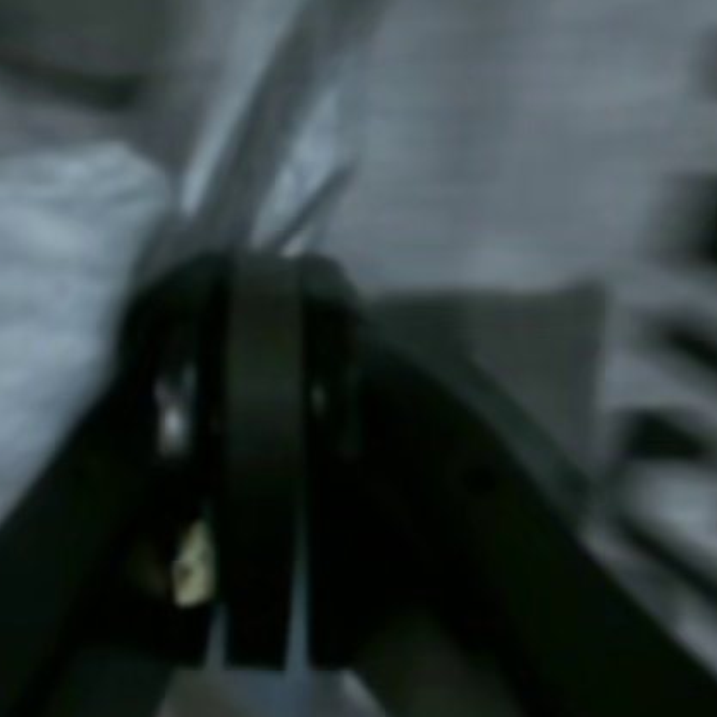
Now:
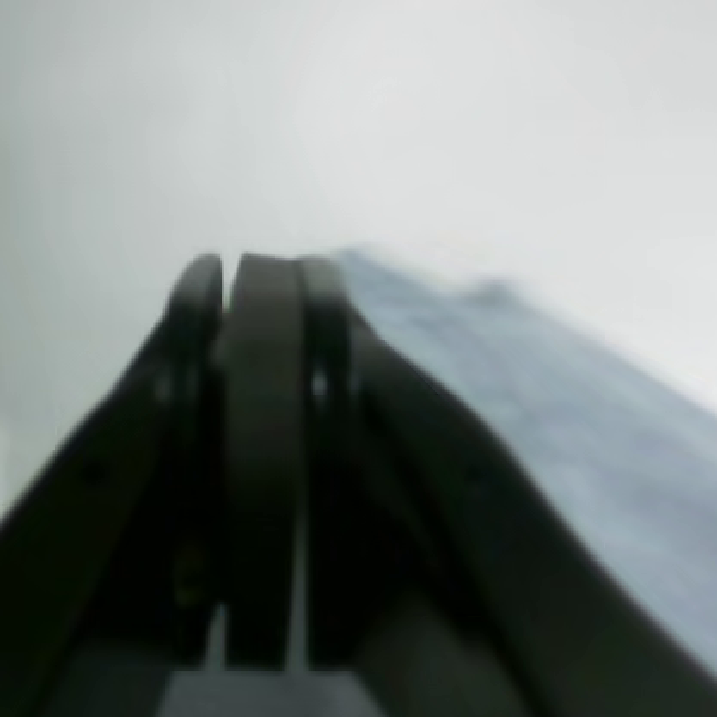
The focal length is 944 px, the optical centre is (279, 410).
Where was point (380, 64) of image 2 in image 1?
out of view
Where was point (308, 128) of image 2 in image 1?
out of view
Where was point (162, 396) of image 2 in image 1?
on the gripper
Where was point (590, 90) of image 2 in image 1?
out of view
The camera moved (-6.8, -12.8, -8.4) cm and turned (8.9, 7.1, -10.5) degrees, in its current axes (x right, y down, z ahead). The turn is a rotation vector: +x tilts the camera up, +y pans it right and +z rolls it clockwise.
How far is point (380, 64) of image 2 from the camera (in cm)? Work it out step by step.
Same point in image 1: out of view, so can't triangulate
Estimated depth ≈ 23.2 cm
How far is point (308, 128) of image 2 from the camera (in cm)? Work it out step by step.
Same point in image 1: out of view, so can't triangulate
Estimated depth ≈ 23.7 cm
